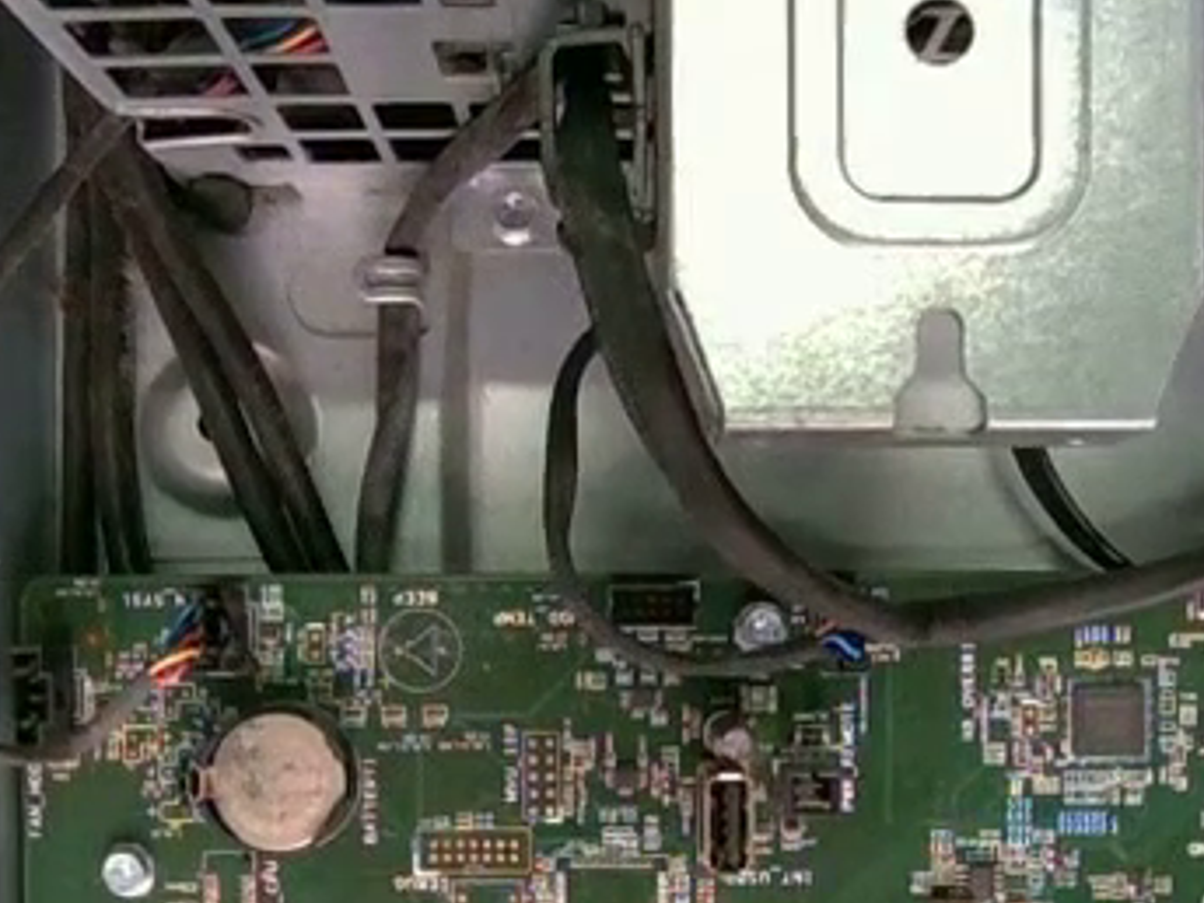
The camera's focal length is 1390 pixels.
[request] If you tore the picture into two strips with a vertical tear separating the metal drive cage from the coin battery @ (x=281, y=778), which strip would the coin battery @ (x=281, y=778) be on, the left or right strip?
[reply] Left
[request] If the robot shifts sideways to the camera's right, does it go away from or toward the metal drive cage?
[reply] Toward
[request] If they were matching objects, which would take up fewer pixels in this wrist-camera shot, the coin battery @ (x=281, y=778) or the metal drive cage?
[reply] The coin battery
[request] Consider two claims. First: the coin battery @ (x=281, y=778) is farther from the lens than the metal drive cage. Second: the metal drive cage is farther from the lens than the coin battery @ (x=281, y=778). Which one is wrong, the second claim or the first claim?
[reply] The second claim
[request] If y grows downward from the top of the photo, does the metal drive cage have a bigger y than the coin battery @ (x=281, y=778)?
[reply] No
